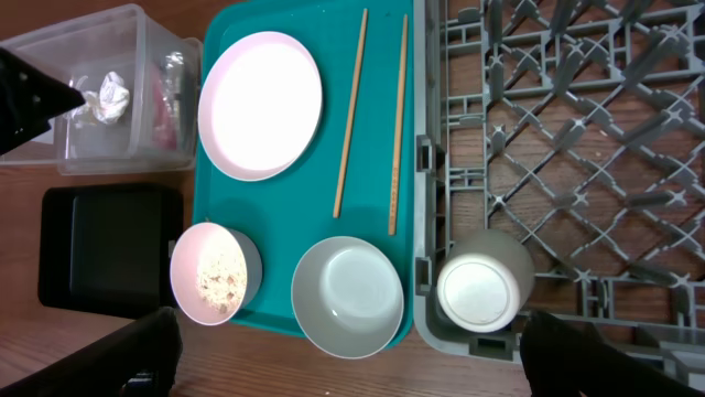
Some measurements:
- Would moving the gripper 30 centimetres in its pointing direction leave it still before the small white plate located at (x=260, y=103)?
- Yes.
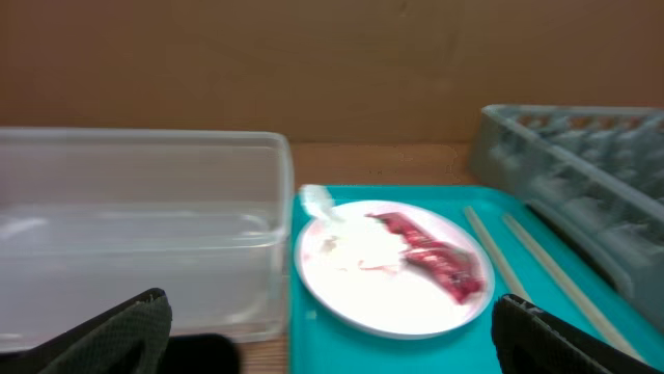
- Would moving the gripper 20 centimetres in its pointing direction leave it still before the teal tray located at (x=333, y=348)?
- No.
